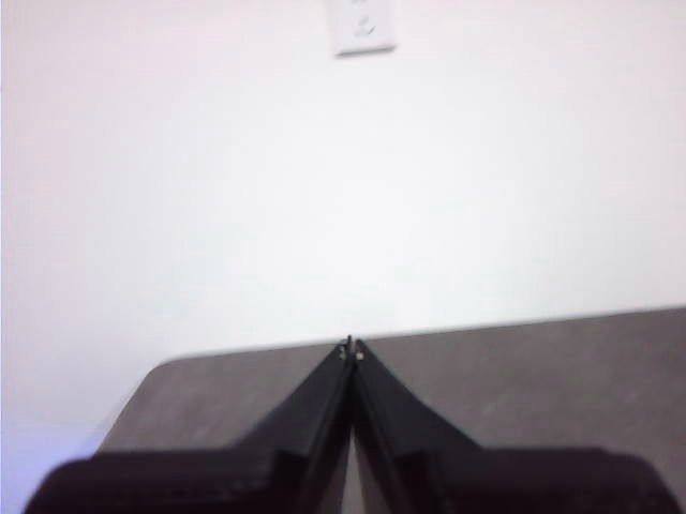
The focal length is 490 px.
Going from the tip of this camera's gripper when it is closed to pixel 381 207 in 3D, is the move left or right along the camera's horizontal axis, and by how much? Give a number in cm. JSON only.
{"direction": "right", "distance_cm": 4.5}

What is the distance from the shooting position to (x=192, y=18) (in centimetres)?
68.1

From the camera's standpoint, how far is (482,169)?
0.74 meters

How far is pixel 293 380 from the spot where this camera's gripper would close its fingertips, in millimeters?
636

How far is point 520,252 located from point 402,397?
737 millimetres

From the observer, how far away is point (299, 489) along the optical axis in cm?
6.9

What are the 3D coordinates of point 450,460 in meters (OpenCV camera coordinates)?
(0.011, 0.023, 0.056)

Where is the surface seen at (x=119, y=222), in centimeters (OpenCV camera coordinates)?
(-36.0, -5.5, 75.9)

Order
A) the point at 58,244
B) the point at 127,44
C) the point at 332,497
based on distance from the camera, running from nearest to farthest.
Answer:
the point at 332,497, the point at 127,44, the point at 58,244

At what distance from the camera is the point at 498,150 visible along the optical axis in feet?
2.41

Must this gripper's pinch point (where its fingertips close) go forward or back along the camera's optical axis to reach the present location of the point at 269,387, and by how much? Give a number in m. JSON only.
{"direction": "forward", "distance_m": 0.601}

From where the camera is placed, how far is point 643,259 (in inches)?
31.32

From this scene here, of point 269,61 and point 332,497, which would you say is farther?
point 269,61

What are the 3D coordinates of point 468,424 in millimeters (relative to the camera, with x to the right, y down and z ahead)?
(147, 209, 610)

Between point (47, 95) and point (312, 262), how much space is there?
45.3 cm

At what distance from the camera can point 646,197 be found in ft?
2.50

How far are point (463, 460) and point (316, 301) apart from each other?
0.75 meters

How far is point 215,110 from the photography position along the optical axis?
71.6cm

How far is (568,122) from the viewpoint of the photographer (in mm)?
725

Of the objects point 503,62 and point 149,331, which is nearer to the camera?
point 503,62

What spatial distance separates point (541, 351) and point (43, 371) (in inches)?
32.40

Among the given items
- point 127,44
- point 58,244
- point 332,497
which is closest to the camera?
point 332,497

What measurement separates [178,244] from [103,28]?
1.054 feet

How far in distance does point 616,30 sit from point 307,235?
0.54 m

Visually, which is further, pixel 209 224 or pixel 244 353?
pixel 244 353

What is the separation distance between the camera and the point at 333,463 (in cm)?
10.2

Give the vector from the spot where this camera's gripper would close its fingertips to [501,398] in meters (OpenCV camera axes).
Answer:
(0.199, 0.159, 0.528)
